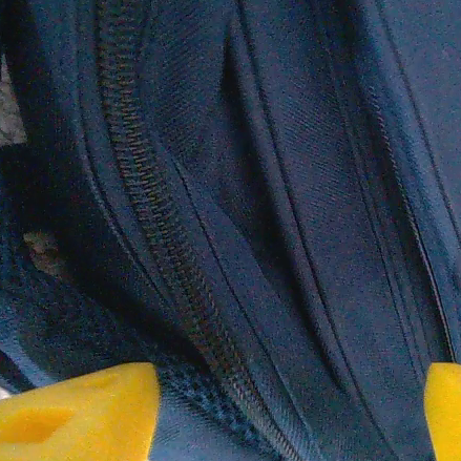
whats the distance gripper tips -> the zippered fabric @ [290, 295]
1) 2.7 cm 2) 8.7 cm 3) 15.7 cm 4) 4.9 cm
1) 2.7 cm
